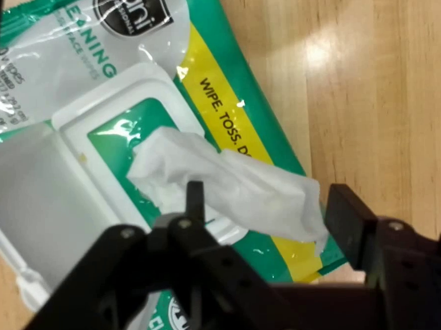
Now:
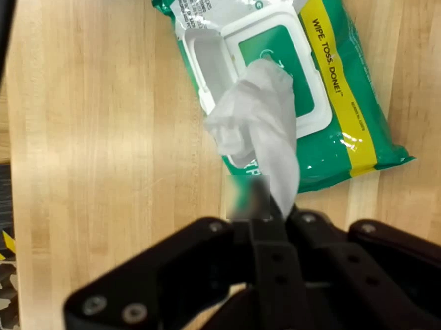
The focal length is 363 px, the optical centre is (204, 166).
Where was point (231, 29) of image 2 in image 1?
[69, 116]
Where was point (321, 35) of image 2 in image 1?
[216, 102]
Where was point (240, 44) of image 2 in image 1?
[90, 135]
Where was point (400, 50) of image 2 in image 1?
[310, 104]
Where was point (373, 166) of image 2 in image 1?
[318, 271]
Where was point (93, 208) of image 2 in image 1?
out of view
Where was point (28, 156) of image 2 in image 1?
out of view
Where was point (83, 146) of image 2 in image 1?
out of view
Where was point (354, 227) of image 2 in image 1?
on the gripper
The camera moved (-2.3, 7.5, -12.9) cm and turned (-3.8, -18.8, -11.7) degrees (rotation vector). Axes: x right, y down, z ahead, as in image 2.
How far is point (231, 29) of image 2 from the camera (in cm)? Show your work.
In image 1: (69, 116)
Lens distortion: small
Corrected for the turn = (69, 116) rotated by (3.8, 18.8, 11.7) degrees = (207, 81)
Shift in y = 81 − 29 = 52 px
Pixels from centre = 81 − 166 = -85 px
Depth = (focal length × move down − pixels from centre × move ahead) ÷ shift = (363 × 7.5 − (-85) × (-12.9)) ÷ 52 = (2722.5 − 1096.5) ÷ 52 = 1626 ÷ 52 = 31.3 cm
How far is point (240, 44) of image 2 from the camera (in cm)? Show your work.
In image 1: (90, 135)
Lens distortion: small
Corrected for the turn = (90, 135) rotated by (3.8, 18.8, 11.7) degrees = (222, 103)
Shift in y = 103 − 44 = 59 px
Pixels from centre = 103 − 166 = -63 px
Depth = (focal length × move down − pixels from centre × move ahead) ÷ shift = (363 × 7.5 − (-63) × (-12.9)) ÷ 59 = (2722.5 − 812.7) ÷ 59 = 1909.8 ÷ 59 = 32.4 cm
